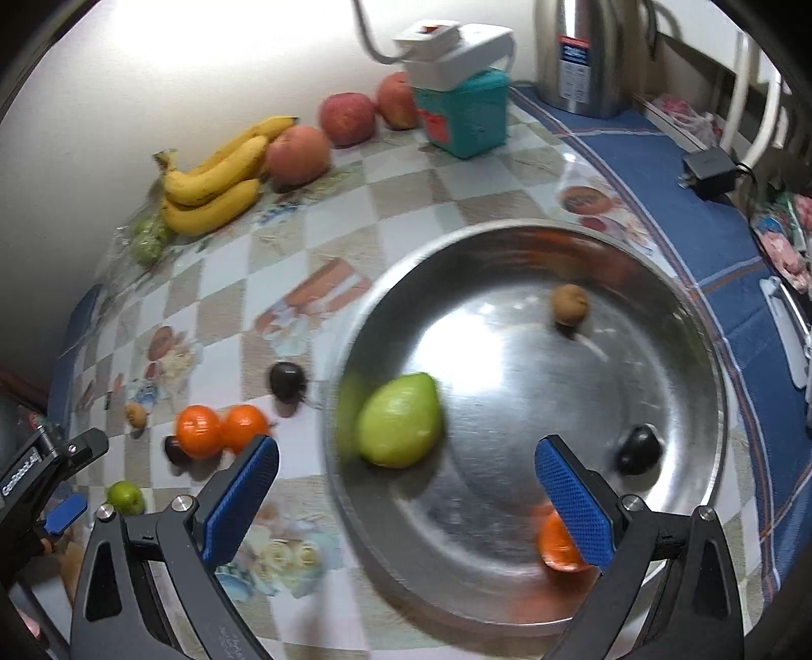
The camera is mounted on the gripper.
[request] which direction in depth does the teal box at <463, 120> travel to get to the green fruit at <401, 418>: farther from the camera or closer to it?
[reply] closer
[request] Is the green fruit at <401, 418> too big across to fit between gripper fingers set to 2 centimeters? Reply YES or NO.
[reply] YES
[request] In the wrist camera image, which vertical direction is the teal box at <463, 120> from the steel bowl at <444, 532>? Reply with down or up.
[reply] up
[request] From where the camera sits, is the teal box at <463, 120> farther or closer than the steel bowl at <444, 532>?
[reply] farther
